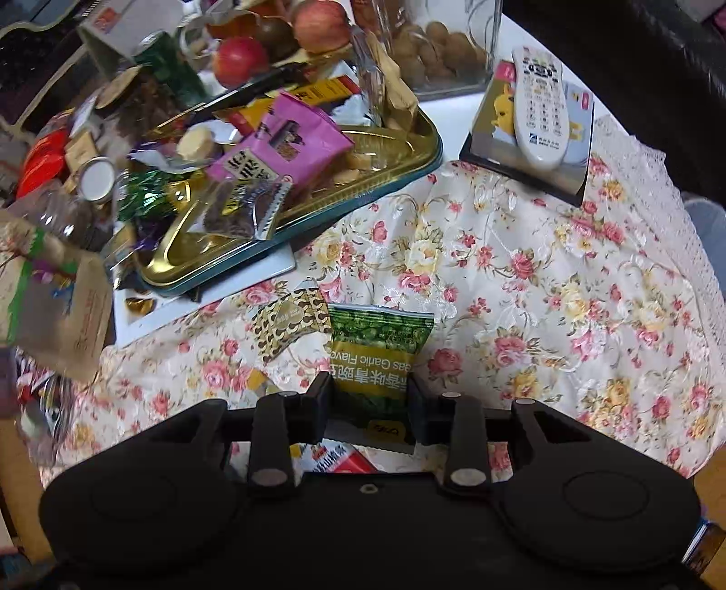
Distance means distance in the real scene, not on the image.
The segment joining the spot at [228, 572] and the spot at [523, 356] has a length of 25.7 centimetres.
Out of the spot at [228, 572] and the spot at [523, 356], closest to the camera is the spot at [228, 572].
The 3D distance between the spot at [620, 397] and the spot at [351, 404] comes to 23.8 centimetres.
